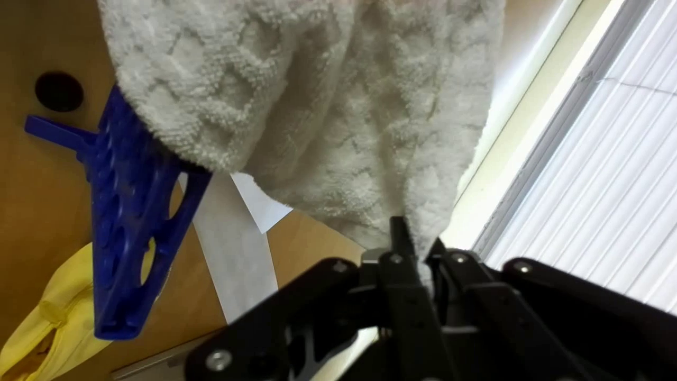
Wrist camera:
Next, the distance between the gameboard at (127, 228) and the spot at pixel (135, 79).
approx 2.5 inches
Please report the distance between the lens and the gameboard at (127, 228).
The gameboard at (127, 228) sits about 6.2 inches away.
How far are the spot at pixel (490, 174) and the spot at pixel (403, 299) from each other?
roughly 23.4 inches
